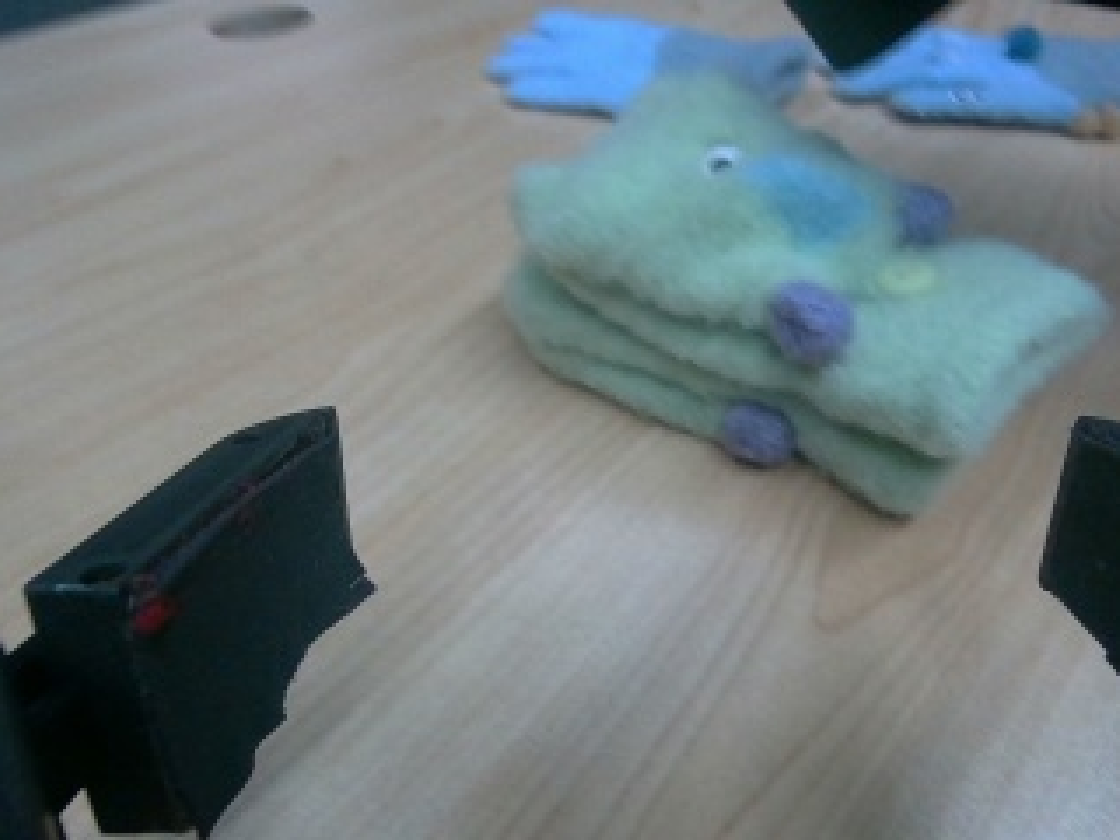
Q1. From the camera, how far is the green gloves at pixel (796, 299) in inches? Roughly is fine.
A1. The camera sees the green gloves at pixel (796, 299) at a depth of 6 inches.

Q2. What size is the green gloves at pixel (796, 299) along its longest edge in inches? Roughly is fine.
A2. Physically, the green gloves at pixel (796, 299) is about 4 inches in length.

Q3. The green gloves at pixel (796, 299) less wide than 1 inch?
A3. Nope.

